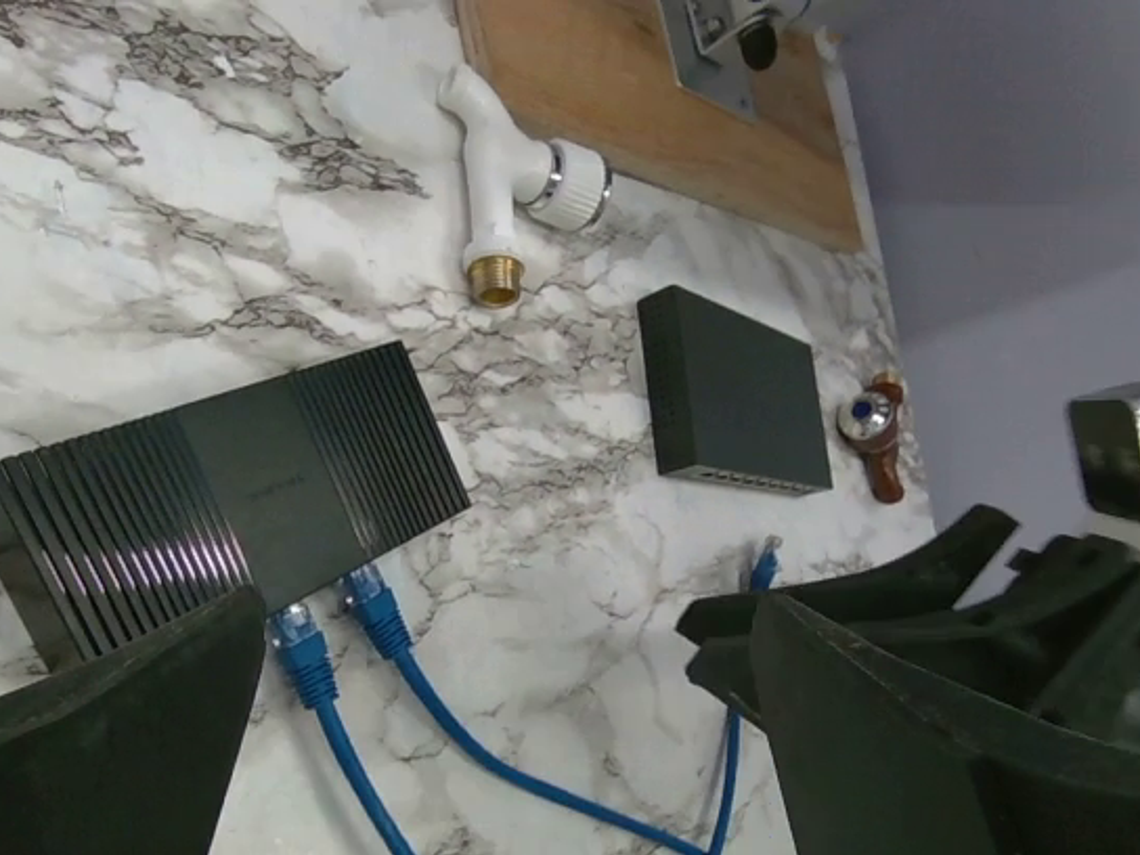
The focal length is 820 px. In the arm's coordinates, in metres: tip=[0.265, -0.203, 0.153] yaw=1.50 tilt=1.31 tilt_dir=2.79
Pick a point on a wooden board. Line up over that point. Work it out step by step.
Wooden board: at (579, 68)
Where the gripper would land: (184, 681)
Error right in the image ≈ 0.154 m
Error up in the image ≈ 0.331 m
Image right, in the arm's axes = (cos(yaw), sin(yaw)) = (cos(1.50), sin(1.50)) = (0.071, 0.997)
Image up, in the arm's axes = (-sin(yaw), cos(yaw)) = (-0.997, 0.071)
Move = error right * image right + error up * image up = 0.154 * (0.071, 0.997) + 0.331 * (-0.997, 0.071) = (-0.319, 0.177) m
New position = tip + move = (0.265, -0.203) + (-0.319, 0.177) = (-0.054, -0.026) m
Length of the move = sqrt((-0.319)^2 + 0.177^2) = 0.365 m
Lined up to begin with (within 0.02 m)? 0.365 >= 0.02, so no
